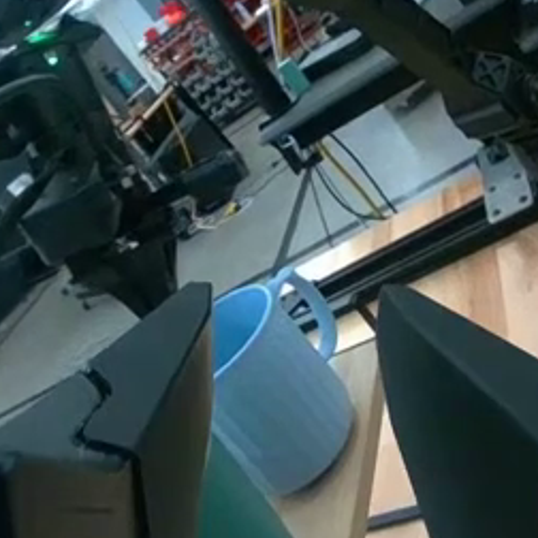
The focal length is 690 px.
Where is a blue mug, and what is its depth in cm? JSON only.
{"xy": [282, 402], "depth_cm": 35.6}
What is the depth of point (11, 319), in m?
5.56
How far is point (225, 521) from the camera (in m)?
0.26
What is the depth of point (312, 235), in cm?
342.4
